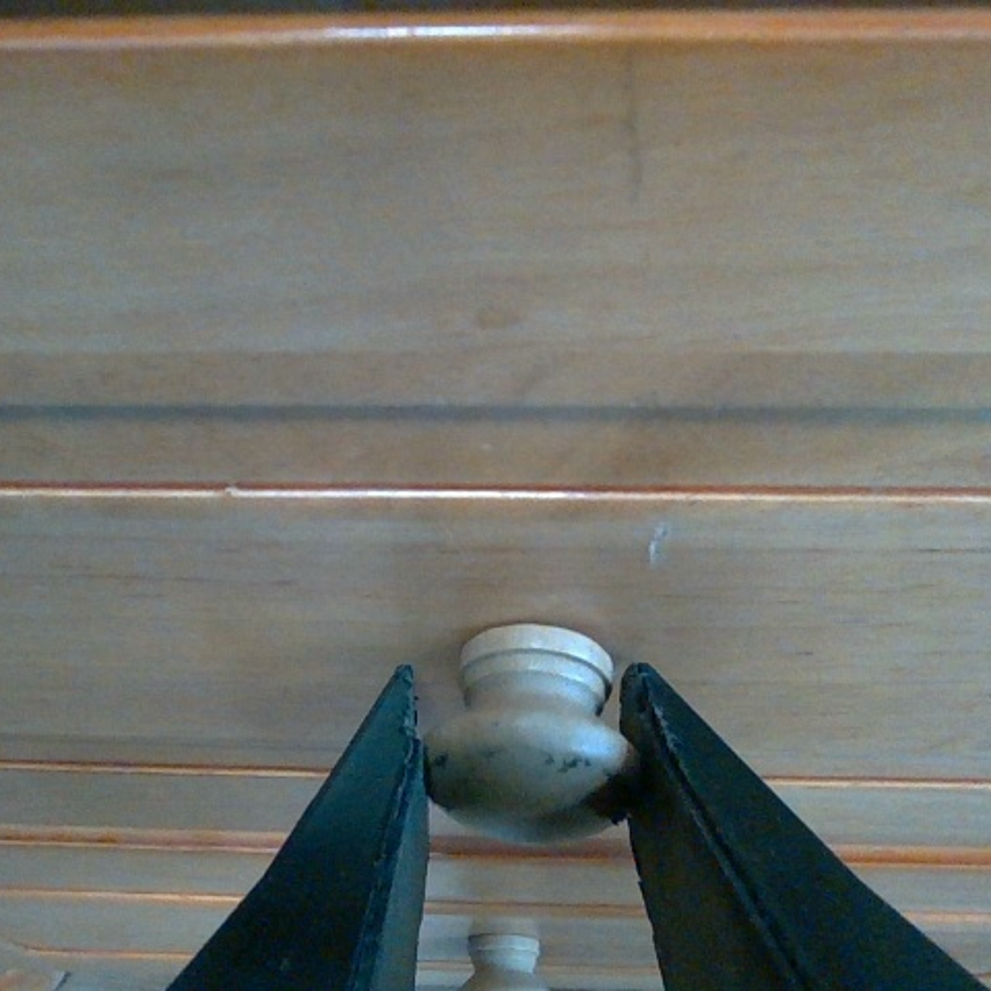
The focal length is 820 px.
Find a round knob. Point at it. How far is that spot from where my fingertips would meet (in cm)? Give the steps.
Where the fingertips would meet: pixel (502, 689), depth ~ 10.0 cm
Round knob: pixel (525, 769), depth ~ 8.3 cm
Ahead = object depth - fingertip depth = 8.3 - 10.0 = -1.7 cm
Right of the fingertips ~ 0.1 cm
Down from the fingertips ~ 0.4 cm
Straight-line distance = sqrt(ahead**2 + right**2 + down**2) = sqrt((-1.7)**2 + 0.1**2 + 0.4**2) = 1.7 cm
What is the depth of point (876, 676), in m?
0.099
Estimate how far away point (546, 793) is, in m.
0.083
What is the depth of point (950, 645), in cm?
9.2
